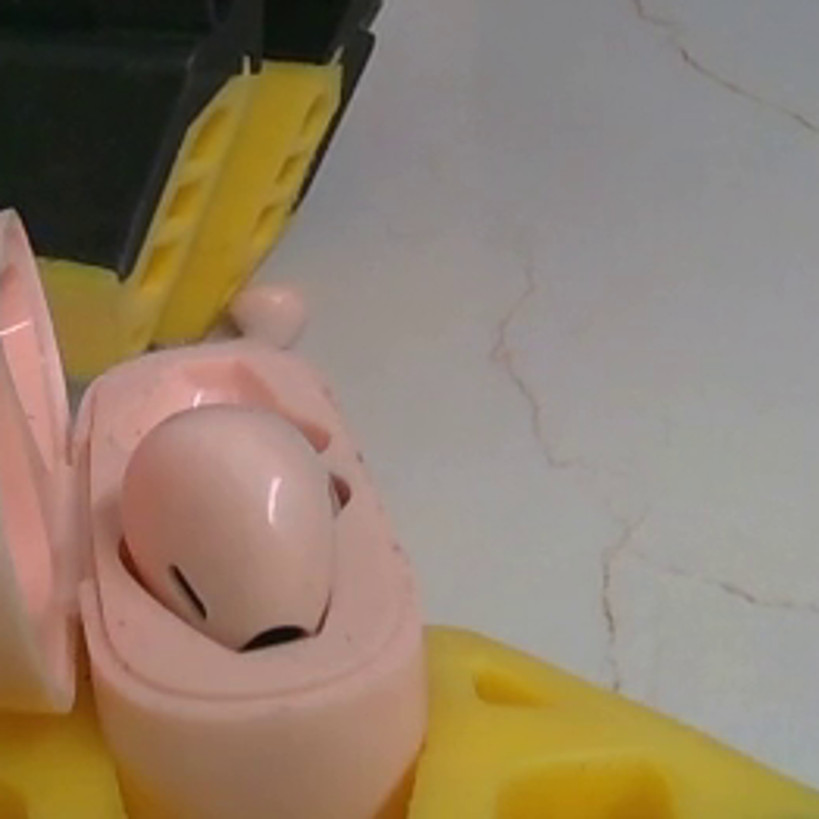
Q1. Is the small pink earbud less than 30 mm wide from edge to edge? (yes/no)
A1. Yes

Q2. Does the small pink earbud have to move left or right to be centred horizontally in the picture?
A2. right

